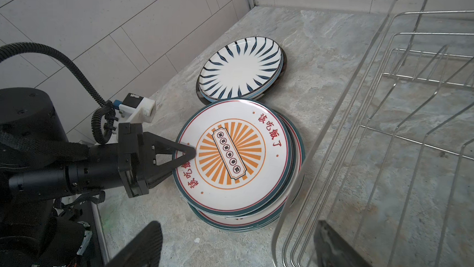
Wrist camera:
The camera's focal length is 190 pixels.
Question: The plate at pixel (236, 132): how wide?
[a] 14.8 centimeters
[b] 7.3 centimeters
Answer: [a] 14.8 centimeters

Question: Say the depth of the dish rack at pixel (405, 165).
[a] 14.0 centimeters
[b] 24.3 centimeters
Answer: [b] 24.3 centimeters

